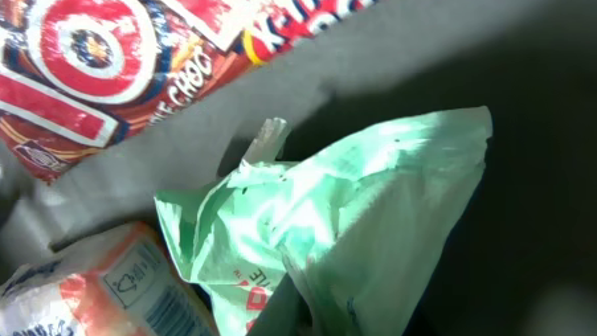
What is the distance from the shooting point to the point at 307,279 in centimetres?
7.3

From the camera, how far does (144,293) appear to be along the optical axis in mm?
121

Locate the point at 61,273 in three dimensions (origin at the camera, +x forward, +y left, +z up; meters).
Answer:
(0.118, 0.061, -0.027)

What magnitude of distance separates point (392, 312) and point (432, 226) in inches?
0.65

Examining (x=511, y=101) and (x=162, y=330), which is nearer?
(x=511, y=101)

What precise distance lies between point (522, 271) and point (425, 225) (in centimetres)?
4.2

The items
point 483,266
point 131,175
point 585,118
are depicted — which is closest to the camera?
point 585,118

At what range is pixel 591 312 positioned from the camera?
0.100 metres

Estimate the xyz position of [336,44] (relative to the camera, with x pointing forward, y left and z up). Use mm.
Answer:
(86, -8, 25)

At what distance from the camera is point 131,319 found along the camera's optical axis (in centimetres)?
11.8

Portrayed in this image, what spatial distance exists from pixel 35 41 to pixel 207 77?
34mm

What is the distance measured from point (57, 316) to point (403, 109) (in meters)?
0.100

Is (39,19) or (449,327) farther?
(449,327)

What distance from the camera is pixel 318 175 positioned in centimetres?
8.2

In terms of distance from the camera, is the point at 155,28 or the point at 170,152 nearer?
the point at 155,28

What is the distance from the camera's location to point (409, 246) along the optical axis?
0.246 feet

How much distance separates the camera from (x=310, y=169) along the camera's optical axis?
8.3 cm

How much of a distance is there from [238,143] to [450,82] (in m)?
0.052

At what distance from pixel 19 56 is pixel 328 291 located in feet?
0.253

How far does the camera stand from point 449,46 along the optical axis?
0.079 m

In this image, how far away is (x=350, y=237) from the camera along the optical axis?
0.239ft

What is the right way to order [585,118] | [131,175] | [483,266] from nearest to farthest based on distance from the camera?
[585,118], [483,266], [131,175]

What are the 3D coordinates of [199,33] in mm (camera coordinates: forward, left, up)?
(79, 18, 24)
